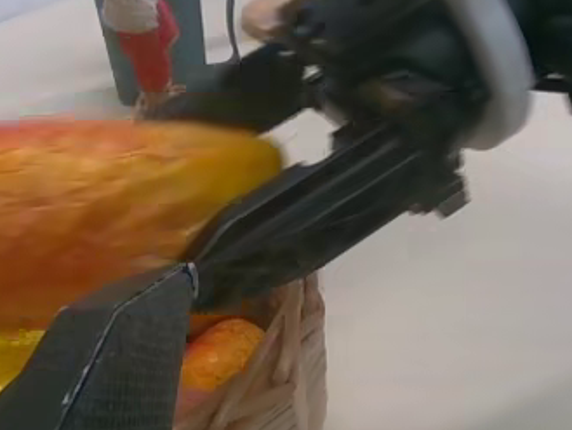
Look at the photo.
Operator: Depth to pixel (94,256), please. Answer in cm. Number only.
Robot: 15.7
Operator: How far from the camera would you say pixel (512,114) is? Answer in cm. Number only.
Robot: 17.3
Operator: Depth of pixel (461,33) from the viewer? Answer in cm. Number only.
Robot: 16.7
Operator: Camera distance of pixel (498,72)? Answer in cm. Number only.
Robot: 16.8
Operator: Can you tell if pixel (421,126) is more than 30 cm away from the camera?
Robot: No
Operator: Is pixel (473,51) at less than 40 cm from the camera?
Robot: Yes
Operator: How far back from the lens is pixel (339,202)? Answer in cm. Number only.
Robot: 15.9
